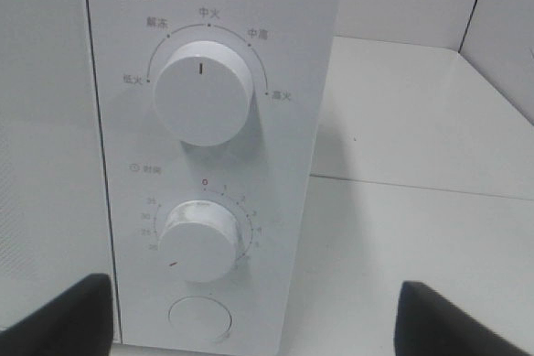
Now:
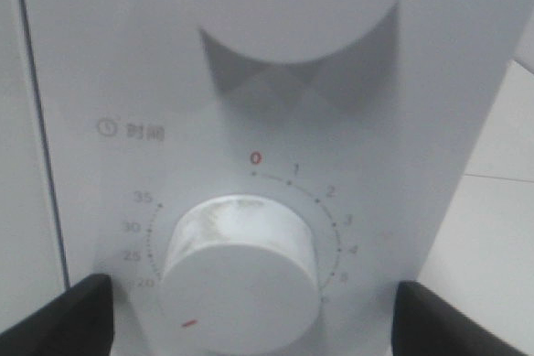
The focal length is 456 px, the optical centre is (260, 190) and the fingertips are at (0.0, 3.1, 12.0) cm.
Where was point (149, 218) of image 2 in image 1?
[154, 212]
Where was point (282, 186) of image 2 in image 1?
[219, 195]
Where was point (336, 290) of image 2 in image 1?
[253, 252]
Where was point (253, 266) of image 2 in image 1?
[201, 233]
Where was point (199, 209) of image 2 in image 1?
[179, 207]
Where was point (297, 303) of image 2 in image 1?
[225, 253]
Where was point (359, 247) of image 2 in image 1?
[262, 228]
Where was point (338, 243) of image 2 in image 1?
[251, 226]
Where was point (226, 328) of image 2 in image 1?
[191, 266]
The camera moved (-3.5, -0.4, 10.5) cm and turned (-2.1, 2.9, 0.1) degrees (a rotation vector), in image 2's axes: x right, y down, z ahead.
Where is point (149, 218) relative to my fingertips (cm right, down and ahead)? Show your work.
In image 1: (154, 212)
Lens distortion: small
Corrected for the turn = (154, 212) rotated by (2.1, -2.9, -0.1) degrees = (130, 196)
Shift in y = 196 - 218 = -22 px
Pixels from centre = 196 - 190 = 6 px
Depth = (focal length · move down - pixels from centre · move ahead) / shift = (456 · (-0.4) - 6 · 10.5) / (-22) = (-182.4 - 63) / (-22) = -245.4 / (-22) = 11.2 cm
Right of the camera = (x - centre x) · depth / focal length = (149 - 260) · 11.2 / 456 = -2.7 cm
Down from the camera = (y - centre y) · depth / focal length = (218 - 190) · 11.2 / 456 = 0.7 cm
From the fingertips = (right, down, depth) - fingertips = (-2.7, 0.7, 11.2) - (0.0, 3.1, 12.0) = (-2.7, -2.4, -0.8) cm
Between the fingers? no
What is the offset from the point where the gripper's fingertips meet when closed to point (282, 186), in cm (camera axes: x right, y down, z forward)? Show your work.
In image 1: (219, 195)
Lens distortion: small
Corrected for the turn = (219, 195) rotated by (2.1, -2.9, -0.1) degrees = (196, 178)
Shift in x = 196 - 282 = -86 px
Pixels from centre = 196 - 260 = -64 px
Depth = (focal length · move right - pixels from centre · move ahead) / shift = (456 · (-3.5) - (-64) · 10.5) / (-86) = (-1596 - (-672)) / (-86) = -924 / (-86) = 10.7 cm
Right of the camera = (x - centre x) · depth / focal length = (282 - 260) · 10.7 / 456 = 0.5 cm
Down from the camera = (y - centre y) · depth / focal length = (186 - 190) · 10.7 / 456 = -0.1 cm
From the fingertips = (right, down, depth) - fingertips = (0.5, -0.1, 10.7) - (0.0, 3.1, 12.0) = (0.5, -3.2, -1.3) cm
Between the fingers? no
